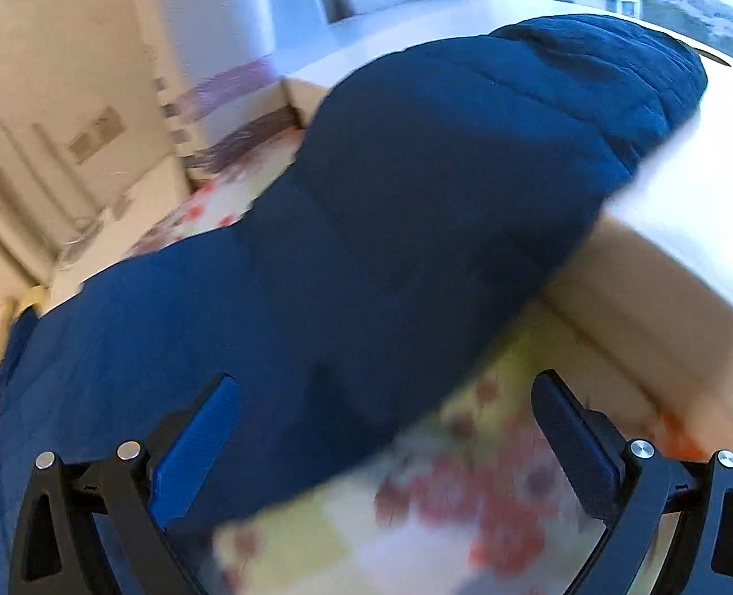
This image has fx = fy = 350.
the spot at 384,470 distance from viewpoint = 130 mm
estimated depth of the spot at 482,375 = 142 mm
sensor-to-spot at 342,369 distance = 139 mm
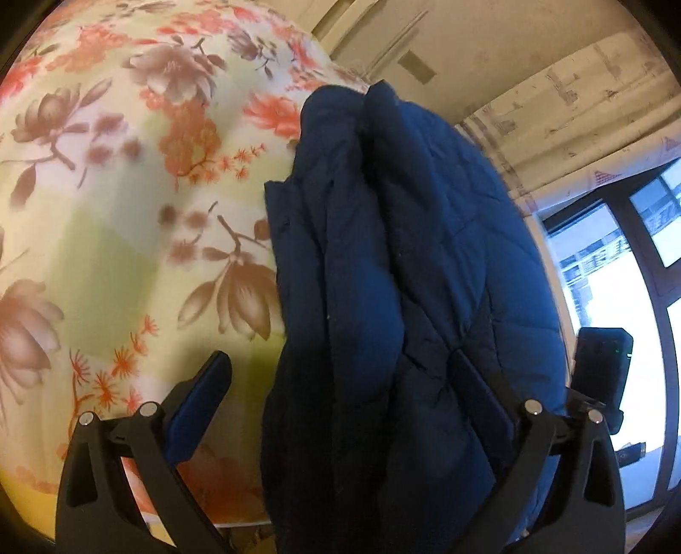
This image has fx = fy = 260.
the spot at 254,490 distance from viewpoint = 92 mm
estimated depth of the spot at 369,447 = 86 mm
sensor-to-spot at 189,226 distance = 126 mm
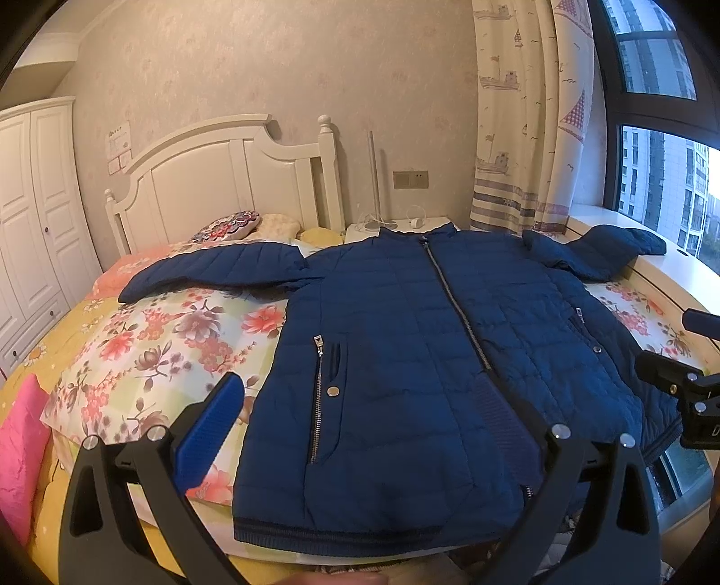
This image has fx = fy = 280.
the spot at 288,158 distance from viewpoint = 1181 mm
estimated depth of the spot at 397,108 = 1093 mm
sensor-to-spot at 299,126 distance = 1140 mm
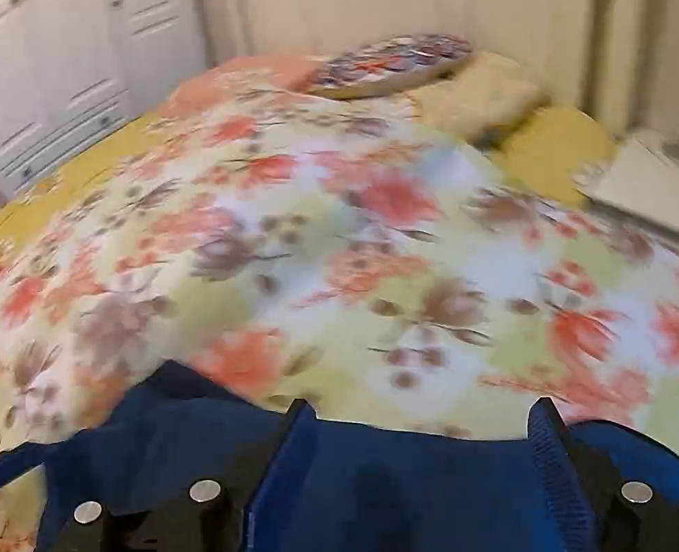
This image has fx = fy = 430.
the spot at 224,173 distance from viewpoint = 428 mm
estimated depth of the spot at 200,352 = 330 mm
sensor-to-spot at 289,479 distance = 89 mm
